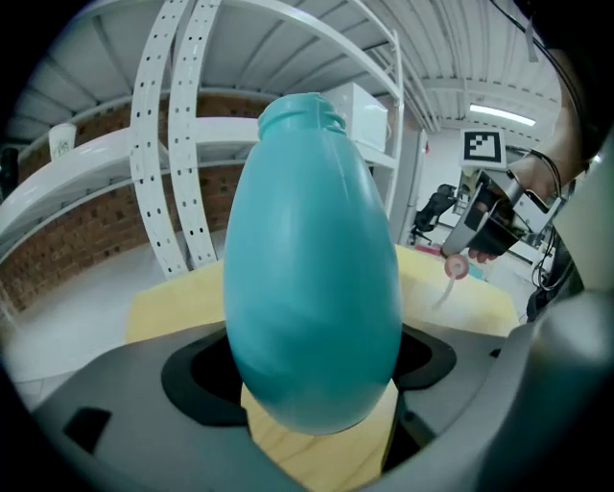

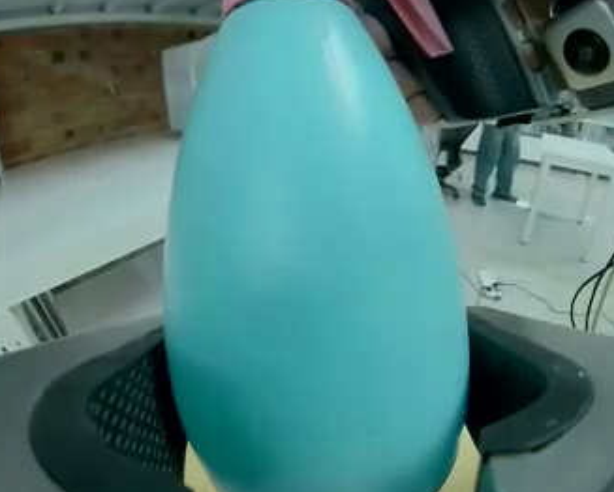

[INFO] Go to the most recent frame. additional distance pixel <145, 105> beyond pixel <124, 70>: 0.116 meters.
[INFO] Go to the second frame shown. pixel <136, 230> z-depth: 0.377 meters.
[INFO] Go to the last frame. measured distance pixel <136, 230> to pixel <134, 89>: 0.749 meters.
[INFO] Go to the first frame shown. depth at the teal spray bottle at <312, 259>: 0.053 meters.
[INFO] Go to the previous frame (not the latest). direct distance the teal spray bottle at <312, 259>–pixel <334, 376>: 0.055 meters.
